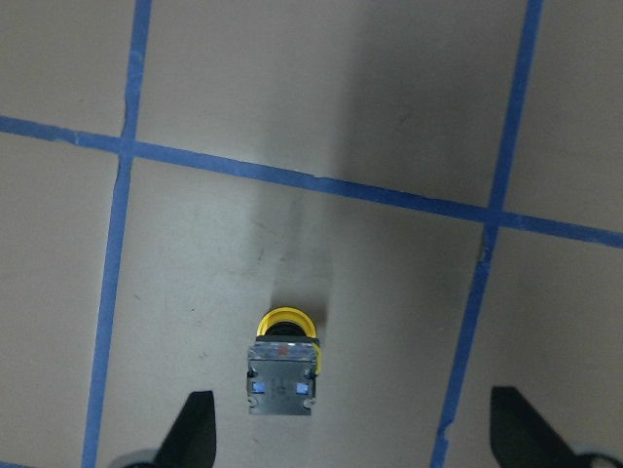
How much distance lies between pixel (265, 352) and pixel (432, 278), point to point, in cm? Return JSON.
Answer:
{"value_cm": 11.3}
Give me the direct distance from pixel (71, 322) to pixel (50, 106). Use cm. Return JSON.
Answer:
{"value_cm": 13.1}
Find the distance between pixel (71, 322) and the camera. Use cm. Return JSON.
Answer:
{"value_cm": 28.2}
Depth reading at pixel (265, 352), in cm? Return JSON.
Answer:
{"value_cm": 24.6}
Quick one: depth of pixel (137, 191), in cm? Return JSON.
Answer:
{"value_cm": 26.7}
What's the 3D distance pixel (91, 193) to pixel (137, 191), in cm? Return JSON.
Answer:
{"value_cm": 2.9}
